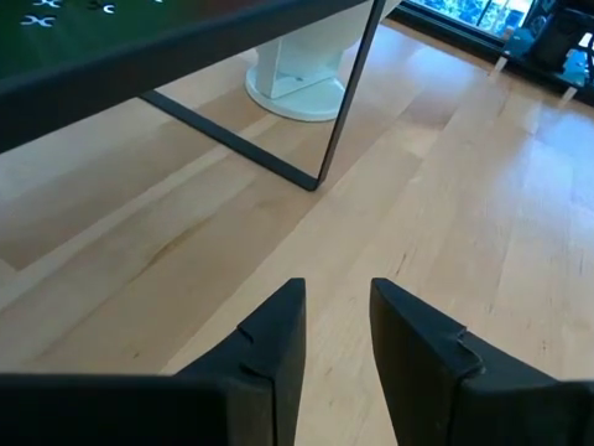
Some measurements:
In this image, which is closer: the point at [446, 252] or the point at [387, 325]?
The point at [387, 325]
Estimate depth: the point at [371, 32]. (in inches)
8.7 inches
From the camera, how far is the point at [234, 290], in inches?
9.1 inches
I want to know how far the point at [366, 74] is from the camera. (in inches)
18.8 inches
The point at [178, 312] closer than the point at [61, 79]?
No
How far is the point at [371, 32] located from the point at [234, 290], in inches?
6.5 inches
